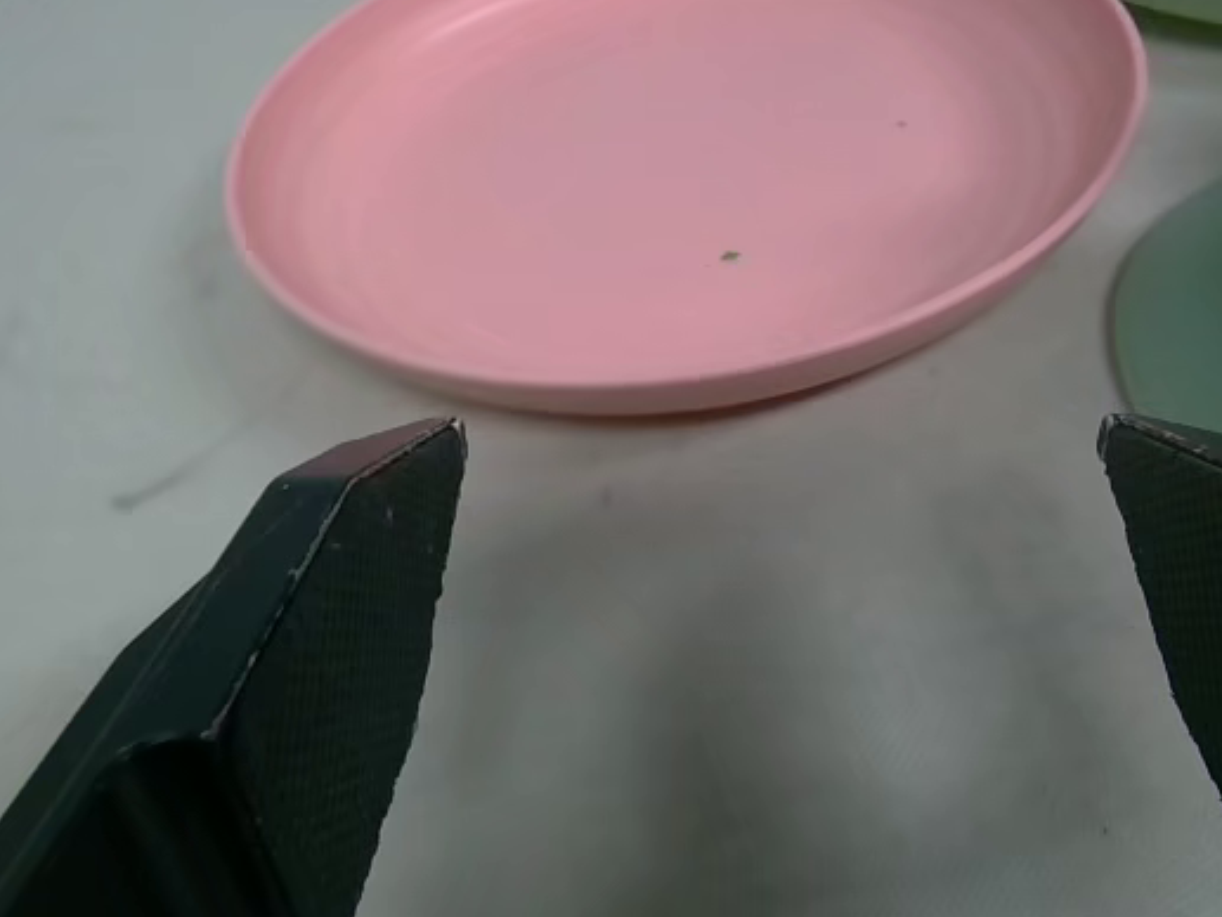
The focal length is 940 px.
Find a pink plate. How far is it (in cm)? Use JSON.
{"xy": [686, 152], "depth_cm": 22.1}
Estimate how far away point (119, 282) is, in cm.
22.0
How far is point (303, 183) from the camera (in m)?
0.21
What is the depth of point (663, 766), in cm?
12.5
